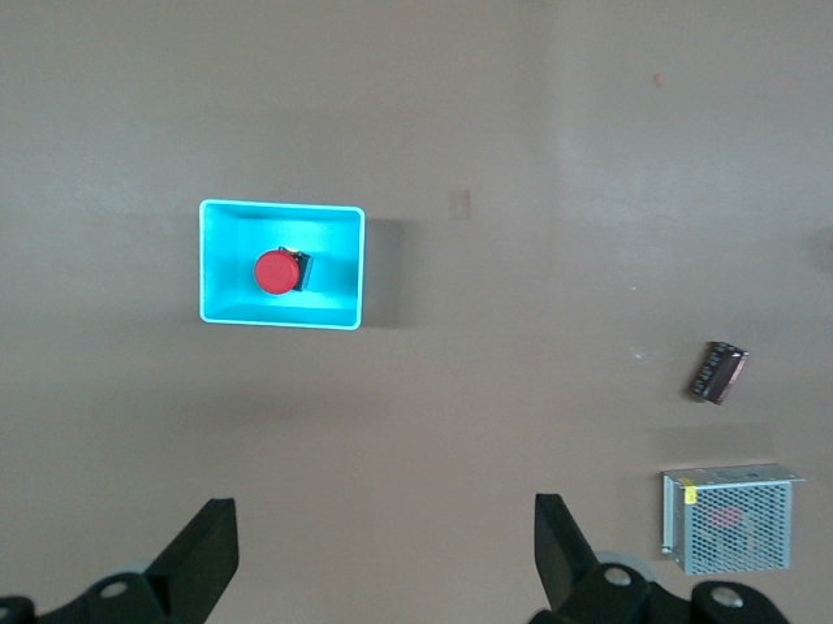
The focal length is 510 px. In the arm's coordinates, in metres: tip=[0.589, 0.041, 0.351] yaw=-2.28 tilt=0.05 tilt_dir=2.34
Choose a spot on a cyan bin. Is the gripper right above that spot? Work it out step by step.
Cyan bin: pixel (214, 259)
Where the gripper would land: (412, 328)
Gap right in the image ≈ -0.179 m
Gap up in the image ≈ 0.077 m
Image right, in the arm's axes = (cos(yaw), sin(yaw)) = (cos(-2.28), sin(-2.28)) = (-0.651, -0.759)
Image up, in the arm's axes = (-sin(yaw), cos(yaw)) = (0.759, -0.651)
Move = gap right × image right + gap up × image up = -0.179 × (-0.651, -0.759) + 0.077 × (0.759, -0.651) = (0.175, 0.086) m
New position = tip + move = (0.589, 0.041) + (0.175, 0.086) = (0.764, 0.127) m
Distance to move = √(0.175² + 0.086²) = 0.195 m
Lined up (within 0.02 m)? 0.195 ≥ 0.02, so no
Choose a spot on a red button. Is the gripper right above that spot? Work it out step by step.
Red button: pixel (276, 273)
Where the gripper would land: (412, 328)
Gap right in the image ≈ -0.115 m
Gap up in the image ≈ 0.063 m
Image right, in the arm's axes = (cos(yaw), sin(yaw)) = (cos(-2.28), sin(-2.28)) = (-0.651, -0.759)
Image up, in the arm's axes = (-sin(yaw), cos(yaw)) = (0.759, -0.651)
Move = gap right × image right + gap up × image up = -0.115 × (-0.651, -0.759) + 0.063 × (0.759, -0.651) = (0.123, 0.046) m
New position = tip + move = (0.589, 0.041) + (0.123, 0.046) = (0.712, 0.087) m
Distance to move = √(0.123² + 0.046²) = 0.131 m
Lined up (within 0.02 m)? 0.131 ≥ 0.02, so no
